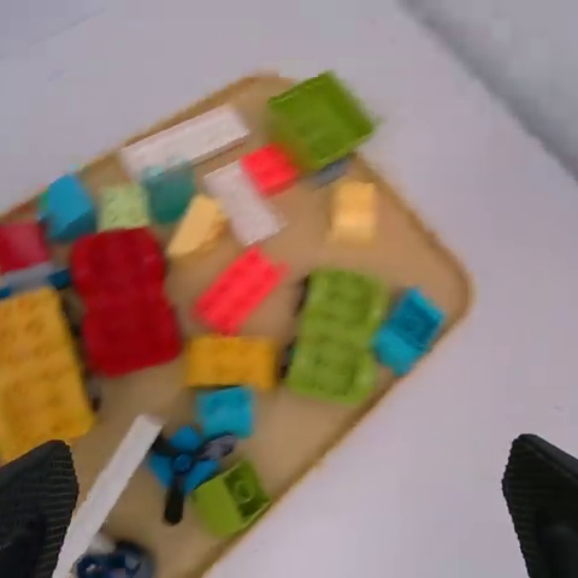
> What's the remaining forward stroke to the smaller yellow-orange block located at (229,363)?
around 7.4 in
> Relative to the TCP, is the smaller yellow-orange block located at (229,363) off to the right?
no
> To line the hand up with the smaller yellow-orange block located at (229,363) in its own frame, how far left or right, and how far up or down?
1.6 in left, 4.1 in down
